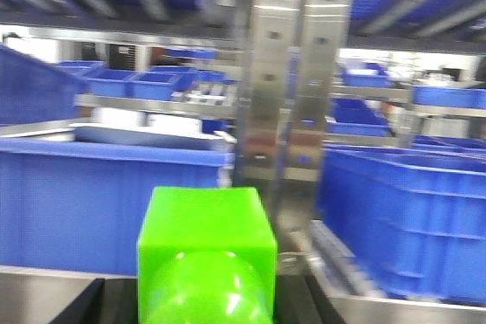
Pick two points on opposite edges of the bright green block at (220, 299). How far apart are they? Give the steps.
Physical size ≈ 2.9 cm
Endpoints: (138, 299), (274, 299)
Size in the image = 274 - 138 = 136 px
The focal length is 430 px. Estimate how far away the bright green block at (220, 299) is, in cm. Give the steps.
Depth = focal length * physical size / size in the image = 430 * 2.9 / 136 = 9.2 cm
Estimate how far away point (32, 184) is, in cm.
49.1
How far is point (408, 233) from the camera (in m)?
0.532
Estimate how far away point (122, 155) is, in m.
0.465
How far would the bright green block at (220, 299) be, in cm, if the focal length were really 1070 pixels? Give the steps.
Depth = focal length * physical size / size in the image = 1070 * 2.9 / 136 = 22.8 cm
